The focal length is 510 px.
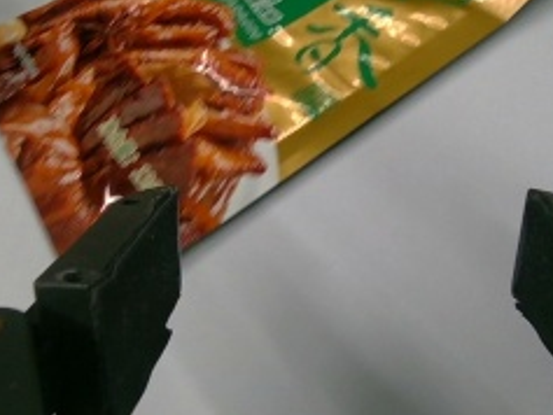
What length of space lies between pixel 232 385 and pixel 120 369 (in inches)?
2.98

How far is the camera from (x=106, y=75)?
0.654 ft

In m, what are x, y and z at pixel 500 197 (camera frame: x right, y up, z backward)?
(0.070, 0.003, -0.154)

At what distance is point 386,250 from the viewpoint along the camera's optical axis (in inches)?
6.03

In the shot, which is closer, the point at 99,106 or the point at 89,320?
the point at 89,320

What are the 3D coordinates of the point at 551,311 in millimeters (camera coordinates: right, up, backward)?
(46, -17, -84)

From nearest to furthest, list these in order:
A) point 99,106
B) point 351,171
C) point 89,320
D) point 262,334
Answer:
1. point 89,320
2. point 262,334
3. point 351,171
4. point 99,106

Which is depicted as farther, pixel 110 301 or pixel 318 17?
pixel 318 17

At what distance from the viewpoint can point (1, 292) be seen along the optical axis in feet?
0.569

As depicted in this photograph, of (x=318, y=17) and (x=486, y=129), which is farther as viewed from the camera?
(x=318, y=17)

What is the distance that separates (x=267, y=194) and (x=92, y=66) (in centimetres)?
9.4

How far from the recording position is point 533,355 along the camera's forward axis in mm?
131

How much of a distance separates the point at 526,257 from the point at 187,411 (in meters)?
0.098

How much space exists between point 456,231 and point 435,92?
0.185ft

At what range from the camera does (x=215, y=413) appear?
0.140 m

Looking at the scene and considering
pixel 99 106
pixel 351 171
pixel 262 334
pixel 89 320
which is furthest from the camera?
pixel 99 106

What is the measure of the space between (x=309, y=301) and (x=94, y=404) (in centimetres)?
8.7

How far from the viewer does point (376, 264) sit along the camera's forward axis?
15.2cm

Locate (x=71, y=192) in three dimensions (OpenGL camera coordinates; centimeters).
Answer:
(-7.1, 0.5, -17.9)

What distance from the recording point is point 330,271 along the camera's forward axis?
0.154 m

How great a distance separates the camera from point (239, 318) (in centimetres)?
15.2

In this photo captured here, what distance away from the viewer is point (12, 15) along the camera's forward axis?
0.258 metres

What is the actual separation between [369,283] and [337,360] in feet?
0.079
